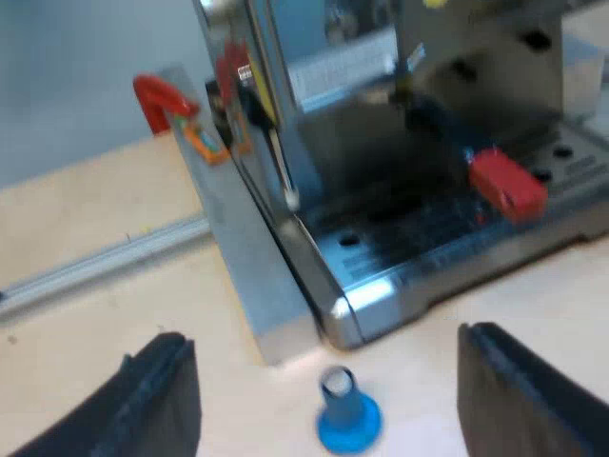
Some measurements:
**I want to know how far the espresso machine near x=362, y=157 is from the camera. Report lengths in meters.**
0.54 meters

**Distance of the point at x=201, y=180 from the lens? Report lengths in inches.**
25 inches

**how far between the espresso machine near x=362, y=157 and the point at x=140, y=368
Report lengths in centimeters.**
47 centimeters

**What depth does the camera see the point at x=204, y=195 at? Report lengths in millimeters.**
620 millimeters

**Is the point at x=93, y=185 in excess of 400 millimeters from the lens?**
yes

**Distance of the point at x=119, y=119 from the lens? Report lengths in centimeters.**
106 centimeters

